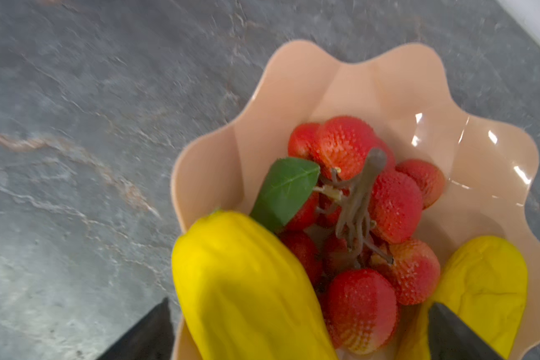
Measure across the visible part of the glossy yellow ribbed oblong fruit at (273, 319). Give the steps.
Physical size ≈ 5.4 cm
Edge pixels: (198, 349), (317, 302)
Size in pixels = sqrt((317 - 198)^2 + (349 - 302)^2) = 128 px
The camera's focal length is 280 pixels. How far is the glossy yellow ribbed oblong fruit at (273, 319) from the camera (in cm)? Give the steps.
Depth = focal length * physical size / size in pixels = 280 * 5.4 / 128 = 11.8 cm
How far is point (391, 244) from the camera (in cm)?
16.0
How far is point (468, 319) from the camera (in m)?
0.156
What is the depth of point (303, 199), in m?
0.142
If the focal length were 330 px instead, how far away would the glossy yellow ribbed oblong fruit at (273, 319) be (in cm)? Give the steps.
Depth = focal length * physical size / size in pixels = 330 * 5.4 / 128 = 13.9 cm
